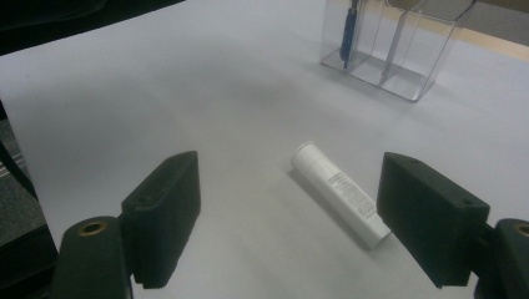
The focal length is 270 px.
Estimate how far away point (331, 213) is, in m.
0.204
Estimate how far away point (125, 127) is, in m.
0.276
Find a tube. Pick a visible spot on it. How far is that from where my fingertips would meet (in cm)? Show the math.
Where the fingertips would meet: at (285, 165), depth ~ 11.2 cm
Tube: at (339, 192), depth ~ 19.1 cm
Forward = object depth - fingertip depth = 19.1 - 11.2 = 7.9 cm
Right of the fingertips ~ 4.5 cm
Down from the fingertips ~ 2.4 cm
Straight-line distance = sqrt(forward**2 + right**2 + down**2) = sqrt(7.9**2 + 4.5**2 + 2.4**2) = 9.4 cm
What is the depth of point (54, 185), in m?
0.230
